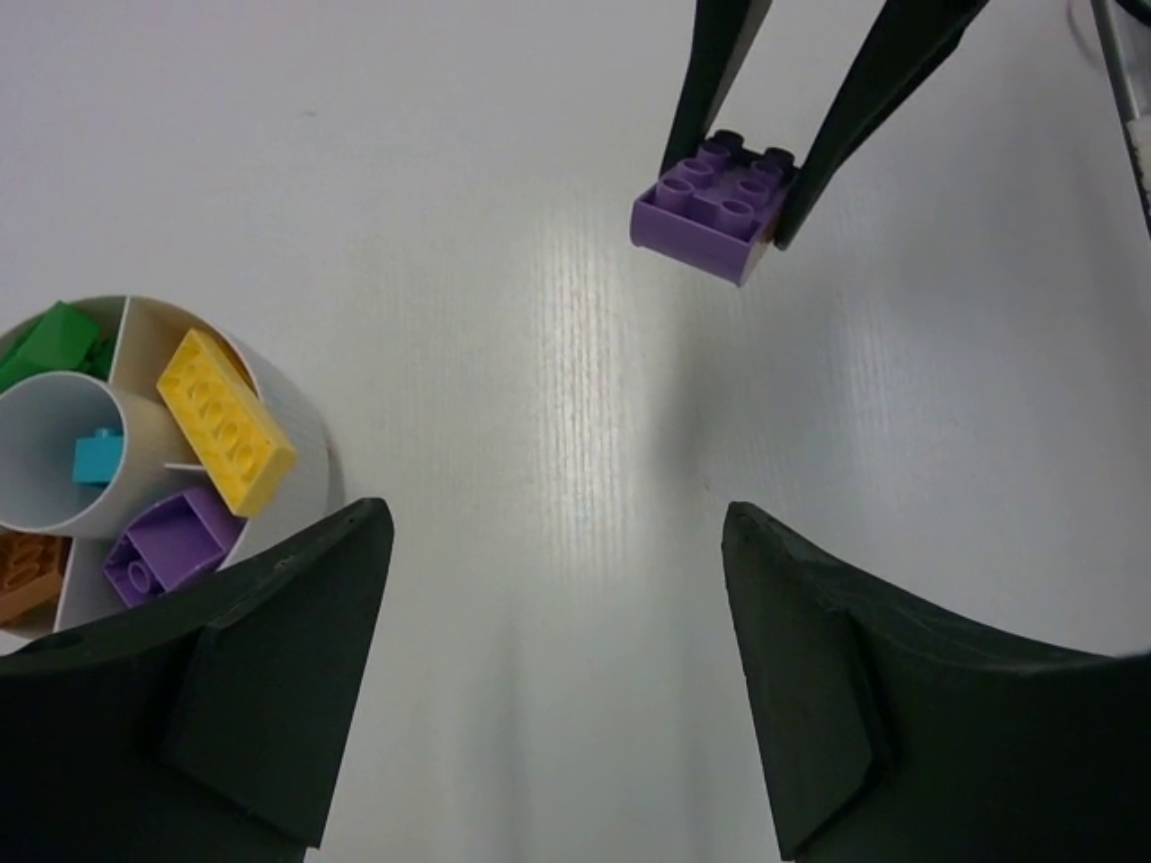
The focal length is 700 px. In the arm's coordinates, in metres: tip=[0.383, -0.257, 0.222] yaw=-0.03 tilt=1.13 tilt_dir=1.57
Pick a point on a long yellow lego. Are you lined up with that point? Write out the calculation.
Long yellow lego: pixel (245, 453)
Spot straight below the gripper: (585, 563)
Offset right in the picture: about -0.125 m
Offset up in the picture: about 0.035 m
Picture right, in the arm's axes = (cos(yaw), sin(yaw)) = (cos(-0.03), sin(-0.03)) = (1.000, -0.030)
Picture up, in the arm's axes = (-sin(yaw), cos(yaw)) = (0.030, 1.000)
Move = offset right * picture right + offset up * picture up = -0.125 * (1.000, -0.030) + 0.035 * (0.030, 1.000) = (-0.124, 0.039) m
Goal = tip + move = (0.383, -0.257) + (-0.124, 0.039) = (0.259, -0.218) m
Length of the move = sqrt((-0.124)^2 + 0.039^2) = 0.130 m
Lined up (within 0.02 m)? 0.130 >= 0.02, so no
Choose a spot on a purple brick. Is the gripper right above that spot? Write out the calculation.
Purple brick: pixel (709, 214)
Spot straight below the gripper: (585, 563)
Offset right in the picture: about 0.041 m
Offset up in the picture: about 0.078 m
Picture right, in the arm's axes = (cos(yaw), sin(yaw)) = (cos(-0.03), sin(-0.03)) = (1.000, -0.030)
Picture up, in the arm's axes = (-sin(yaw), cos(yaw)) = (0.030, 1.000)
Move = offset right * picture right + offset up * picture up = 0.041 * (1.000, -0.030) + 0.078 * (0.030, 1.000) = (0.043, 0.077) m
Goal = tip + move = (0.383, -0.257) + (0.043, 0.077) = (0.426, -0.180) m
Length of the move = sqrt(0.043^2 + 0.077^2) = 0.088 m
Lined up (within 0.02 m)? 0.088 >= 0.02, so no
